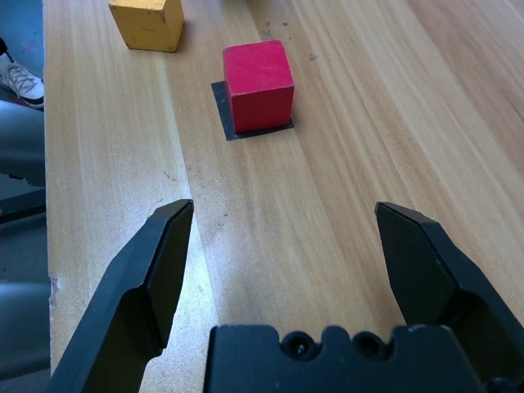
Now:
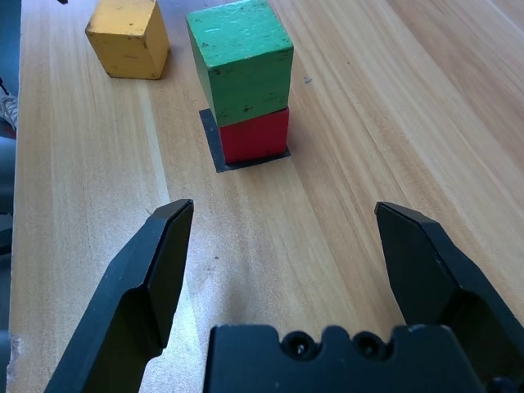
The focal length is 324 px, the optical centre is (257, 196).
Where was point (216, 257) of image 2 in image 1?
[225, 214]
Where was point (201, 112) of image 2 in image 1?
[212, 85]
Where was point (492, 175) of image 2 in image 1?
[475, 151]
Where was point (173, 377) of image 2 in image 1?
[188, 311]
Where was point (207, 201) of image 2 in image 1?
[218, 166]
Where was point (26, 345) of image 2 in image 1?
[64, 281]
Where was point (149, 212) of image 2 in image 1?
[166, 174]
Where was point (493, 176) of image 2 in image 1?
[476, 151]
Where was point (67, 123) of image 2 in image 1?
[90, 91]
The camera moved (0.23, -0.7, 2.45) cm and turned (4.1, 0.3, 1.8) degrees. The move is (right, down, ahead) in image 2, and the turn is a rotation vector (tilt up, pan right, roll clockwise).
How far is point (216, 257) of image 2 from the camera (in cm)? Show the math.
In image 1: (225, 214)
Lens distortion: small
Without the rotation = (225, 214) rotated by (-4.1, -0.3, -1.8) degrees = (224, 238)
Shift in y = 238 - 257 = -19 px
Pixels from centre = 238 - 196 = 42 px
Depth = (focal length × move down - pixels from centre × move ahead) / shift = (324 × (-0.7) - 42 × 2.45) / (-19) = (-226.8 - 102.9) / (-19) = -329.7 / (-19) = 17.4 cm
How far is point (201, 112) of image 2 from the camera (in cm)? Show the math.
In image 1: (212, 85)
Lens distortion: small
Without the rotation = (212, 85) rotated by (-4.1, -0.3, -1.8) degrees = (208, 112)
Shift in x = 208 - 201 = 7 px, too small to triangulate
Depth ≈ 23.2 cm
